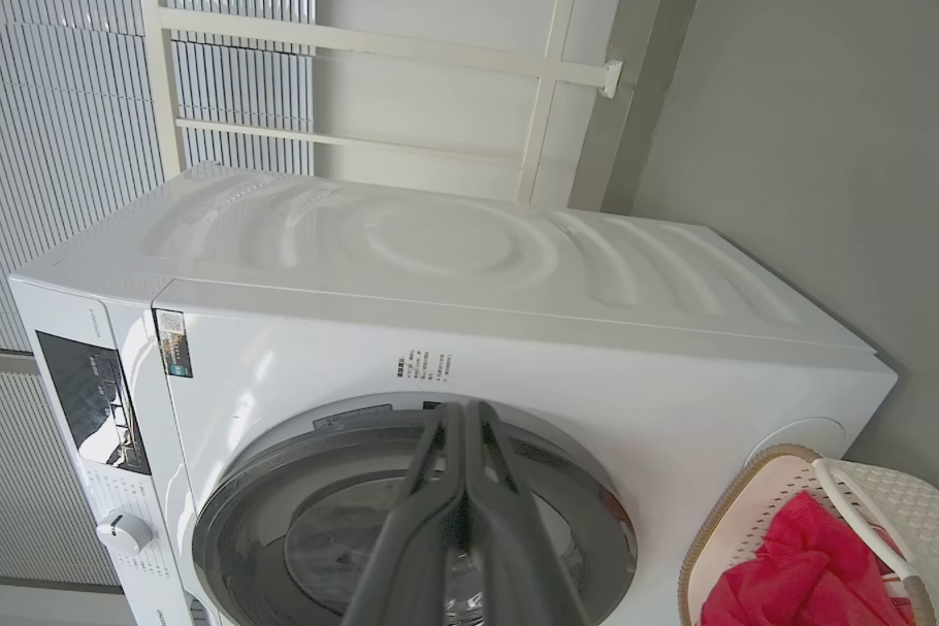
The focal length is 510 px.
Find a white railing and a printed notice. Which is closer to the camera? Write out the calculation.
White railing: pixel (547, 65), depth ≈ 110.6 cm
Printed notice: pixel (423, 364), depth ≈ 45.9 cm
Comparison: 45.9 < 110.6
Closer: printed notice
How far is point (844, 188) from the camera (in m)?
0.591
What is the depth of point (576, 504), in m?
0.518
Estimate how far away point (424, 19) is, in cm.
115.0
